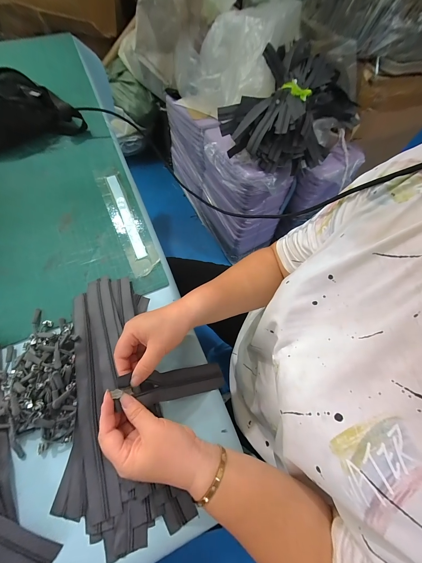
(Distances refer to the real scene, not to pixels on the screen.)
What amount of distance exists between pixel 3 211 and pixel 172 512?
587 millimetres

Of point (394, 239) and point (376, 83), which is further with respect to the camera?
point (376, 83)

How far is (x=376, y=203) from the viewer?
23.4cm

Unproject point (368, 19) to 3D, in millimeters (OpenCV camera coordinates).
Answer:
(528, -880, 763)

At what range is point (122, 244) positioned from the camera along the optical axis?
430 millimetres

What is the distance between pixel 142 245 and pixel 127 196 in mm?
131

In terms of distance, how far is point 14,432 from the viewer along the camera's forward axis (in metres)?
0.30

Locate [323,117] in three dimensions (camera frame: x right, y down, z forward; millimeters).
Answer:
(406, -593, 821)

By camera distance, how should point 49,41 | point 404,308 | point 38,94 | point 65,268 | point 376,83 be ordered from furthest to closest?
point 376,83 → point 49,41 → point 38,94 → point 65,268 → point 404,308

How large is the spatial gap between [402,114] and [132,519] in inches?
61.32

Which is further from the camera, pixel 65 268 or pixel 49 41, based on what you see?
pixel 49 41

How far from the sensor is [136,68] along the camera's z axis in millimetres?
1115

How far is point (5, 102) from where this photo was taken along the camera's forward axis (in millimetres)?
461

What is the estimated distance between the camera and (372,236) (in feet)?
0.73

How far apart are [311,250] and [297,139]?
0.65m

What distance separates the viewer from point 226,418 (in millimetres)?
336

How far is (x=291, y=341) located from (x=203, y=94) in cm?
109.9

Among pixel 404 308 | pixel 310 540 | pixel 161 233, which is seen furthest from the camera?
pixel 161 233

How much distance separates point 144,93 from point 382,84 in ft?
3.49

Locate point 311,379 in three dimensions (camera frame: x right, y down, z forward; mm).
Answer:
(104, 102, 236)

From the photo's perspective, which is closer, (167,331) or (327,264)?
(327,264)

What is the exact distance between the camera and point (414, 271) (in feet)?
0.63

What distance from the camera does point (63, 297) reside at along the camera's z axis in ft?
1.27
